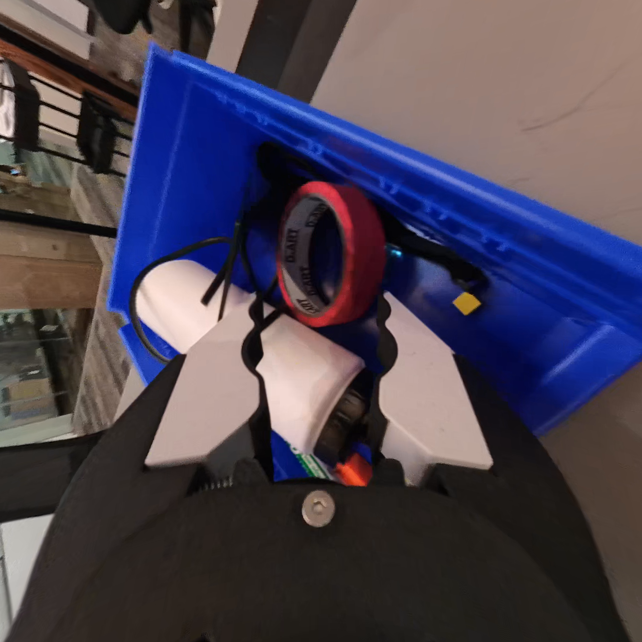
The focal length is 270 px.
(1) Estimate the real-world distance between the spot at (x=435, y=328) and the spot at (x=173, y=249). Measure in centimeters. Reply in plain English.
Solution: Approximately 24 cm.
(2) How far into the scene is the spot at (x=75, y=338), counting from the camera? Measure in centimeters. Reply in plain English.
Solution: 325 cm.
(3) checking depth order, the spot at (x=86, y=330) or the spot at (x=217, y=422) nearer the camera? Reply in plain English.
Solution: The spot at (x=217, y=422) is nearer the lens.
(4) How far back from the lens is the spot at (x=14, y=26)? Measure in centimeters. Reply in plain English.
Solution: Maybe 140 cm.
